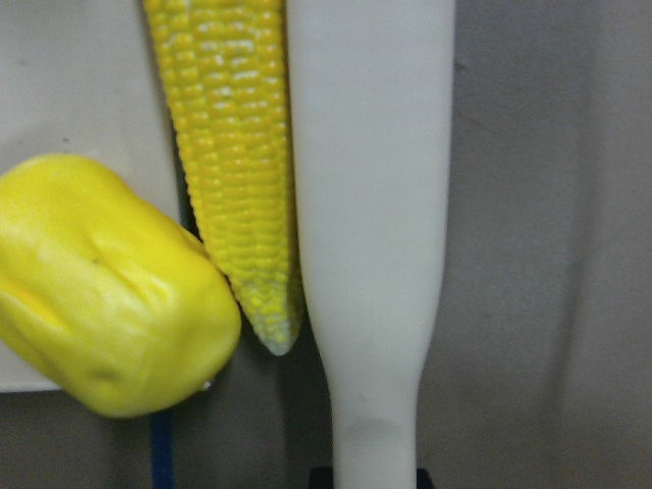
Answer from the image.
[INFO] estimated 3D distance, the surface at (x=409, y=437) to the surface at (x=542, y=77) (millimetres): 123
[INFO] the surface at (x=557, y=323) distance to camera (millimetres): 179
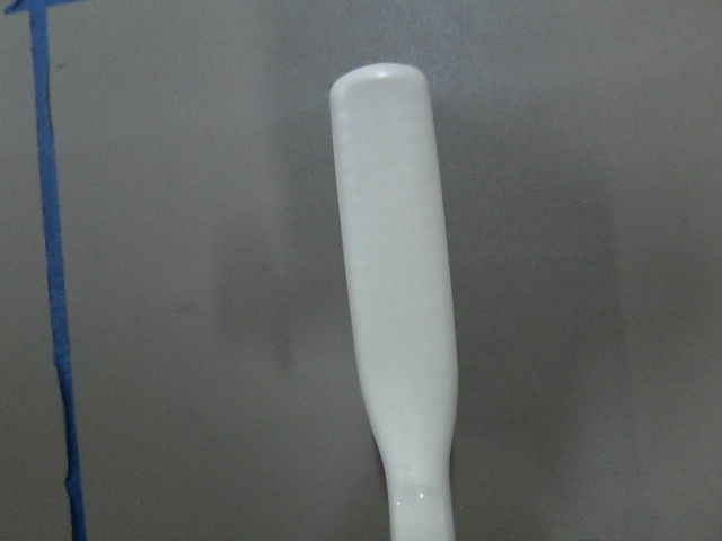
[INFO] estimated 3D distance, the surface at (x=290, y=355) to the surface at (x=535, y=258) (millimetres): 128
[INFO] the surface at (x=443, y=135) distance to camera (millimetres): 251
